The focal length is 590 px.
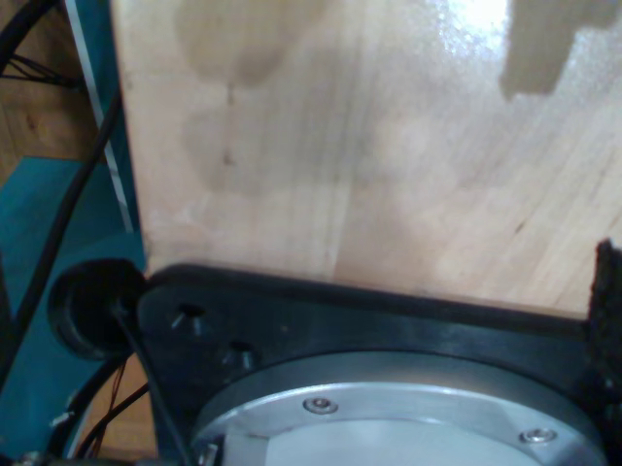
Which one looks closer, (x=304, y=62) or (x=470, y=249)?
(x=304, y=62)

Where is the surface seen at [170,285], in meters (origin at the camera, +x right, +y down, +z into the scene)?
(-0.032, 0.011, 0.135)

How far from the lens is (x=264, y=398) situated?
14.2 cm

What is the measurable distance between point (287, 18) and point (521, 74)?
3.9 centimetres

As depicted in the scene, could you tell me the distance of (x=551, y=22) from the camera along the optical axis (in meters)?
0.09

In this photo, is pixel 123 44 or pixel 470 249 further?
pixel 470 249

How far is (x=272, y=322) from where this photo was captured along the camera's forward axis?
14.0 centimetres

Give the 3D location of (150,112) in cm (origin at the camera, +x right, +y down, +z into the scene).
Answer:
(-2.9, -2.3, 11.0)

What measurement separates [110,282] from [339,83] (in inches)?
3.21

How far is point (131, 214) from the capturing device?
1001 millimetres

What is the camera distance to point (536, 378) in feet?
0.48

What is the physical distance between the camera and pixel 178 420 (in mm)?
164

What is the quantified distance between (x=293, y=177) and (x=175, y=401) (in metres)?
0.09

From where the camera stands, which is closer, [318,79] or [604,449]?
[318,79]

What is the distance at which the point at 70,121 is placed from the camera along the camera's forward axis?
1.22 metres

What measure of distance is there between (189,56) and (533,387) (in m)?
0.10

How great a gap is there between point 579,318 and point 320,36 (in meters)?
0.09

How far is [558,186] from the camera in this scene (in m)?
0.11

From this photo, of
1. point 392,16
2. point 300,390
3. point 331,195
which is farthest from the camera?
point 300,390

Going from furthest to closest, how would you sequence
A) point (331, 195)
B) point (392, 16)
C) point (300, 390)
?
point (300, 390)
point (331, 195)
point (392, 16)

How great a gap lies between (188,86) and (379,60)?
1.33 inches

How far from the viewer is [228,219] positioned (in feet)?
0.42

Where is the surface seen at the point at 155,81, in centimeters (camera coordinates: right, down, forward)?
(-2.7, -2.8, 10.5)
